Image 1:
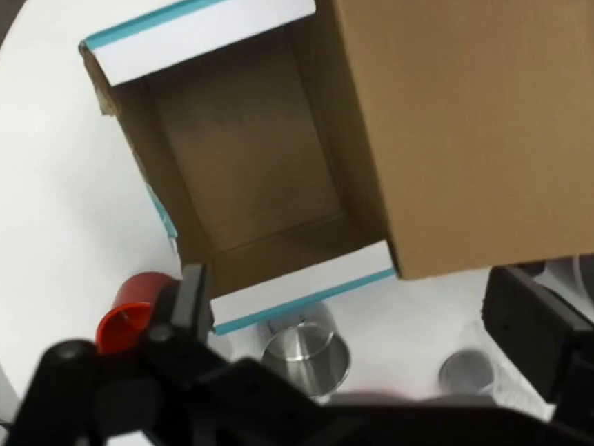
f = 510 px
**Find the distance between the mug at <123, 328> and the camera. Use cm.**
The z-distance from the camera to the mug at <123, 328> is 52.0cm.

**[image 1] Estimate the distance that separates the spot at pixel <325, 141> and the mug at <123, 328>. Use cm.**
Straight-line distance, the spot at pixel <325, 141> to the mug at <123, 328>: 28.5cm.

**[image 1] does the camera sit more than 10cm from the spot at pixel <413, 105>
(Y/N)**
Y

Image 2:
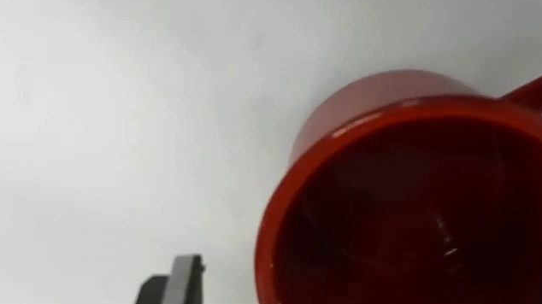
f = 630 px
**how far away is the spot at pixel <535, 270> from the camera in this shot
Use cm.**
The estimated depth of the spot at pixel <535, 270> from the camera is 18.7cm.

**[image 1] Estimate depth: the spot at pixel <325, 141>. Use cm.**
The camera's distance to the spot at pixel <325, 141> comes out to 47.9cm.

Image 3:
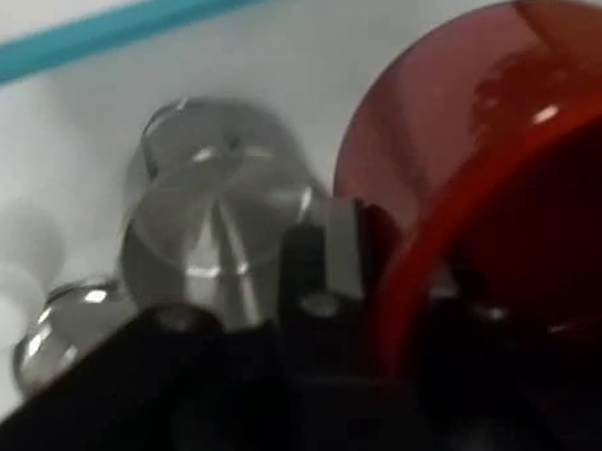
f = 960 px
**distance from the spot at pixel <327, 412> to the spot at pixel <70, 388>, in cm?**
The segment joining the spot at pixel <327, 412> and the spot at pixel <70, 388> has a length of 2.9cm.

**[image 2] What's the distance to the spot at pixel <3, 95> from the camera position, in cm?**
The estimated depth of the spot at pixel <3, 95> from the camera is 23.9cm.

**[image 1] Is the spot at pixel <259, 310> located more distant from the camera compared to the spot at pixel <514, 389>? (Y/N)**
N

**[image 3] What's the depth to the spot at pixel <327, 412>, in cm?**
In camera coordinates, the spot at pixel <327, 412> has a depth of 10.4cm.

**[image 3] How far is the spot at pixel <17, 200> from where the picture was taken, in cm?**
The spot at pixel <17, 200> sits 43.3cm from the camera.

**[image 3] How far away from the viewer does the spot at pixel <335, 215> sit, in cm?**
The camera is separated from the spot at pixel <335, 215> by 16.4cm.

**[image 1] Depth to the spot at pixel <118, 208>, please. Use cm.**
The spot at pixel <118, 208> has a depth from the camera of 50.9cm.

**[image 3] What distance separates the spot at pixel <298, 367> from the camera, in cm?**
The camera is separated from the spot at pixel <298, 367> by 11.5cm.

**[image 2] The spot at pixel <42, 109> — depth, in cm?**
The z-distance from the camera to the spot at pixel <42, 109> is 23.9cm.

